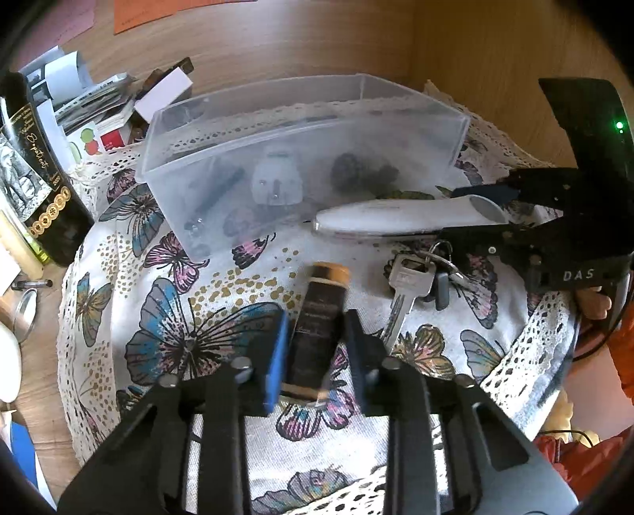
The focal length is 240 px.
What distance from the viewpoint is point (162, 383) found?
0.062 m

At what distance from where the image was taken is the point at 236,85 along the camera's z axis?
0.287m

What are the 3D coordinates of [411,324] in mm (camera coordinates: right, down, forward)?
(52, 38, 125)

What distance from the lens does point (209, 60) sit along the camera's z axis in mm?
235

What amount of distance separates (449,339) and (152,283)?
185 millimetres

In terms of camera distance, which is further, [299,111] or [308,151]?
[299,111]

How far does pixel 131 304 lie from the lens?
0.396 ft

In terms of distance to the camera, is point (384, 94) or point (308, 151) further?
point (384, 94)

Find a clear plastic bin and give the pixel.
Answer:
(190, 159)

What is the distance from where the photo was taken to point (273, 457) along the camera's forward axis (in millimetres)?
80

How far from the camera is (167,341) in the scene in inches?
4.38

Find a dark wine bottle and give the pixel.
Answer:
(36, 190)

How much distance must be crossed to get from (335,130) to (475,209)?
108mm

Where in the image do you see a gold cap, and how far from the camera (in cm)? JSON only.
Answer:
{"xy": [331, 273], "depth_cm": 13.2}

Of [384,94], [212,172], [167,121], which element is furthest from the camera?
[384,94]

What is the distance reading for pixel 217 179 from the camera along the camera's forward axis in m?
0.111

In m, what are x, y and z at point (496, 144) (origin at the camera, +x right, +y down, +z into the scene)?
(0.304, -0.189, 0.299)

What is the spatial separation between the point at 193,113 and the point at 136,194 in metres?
0.102

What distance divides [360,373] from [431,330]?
6.7 cm

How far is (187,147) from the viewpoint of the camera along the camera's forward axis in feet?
0.743
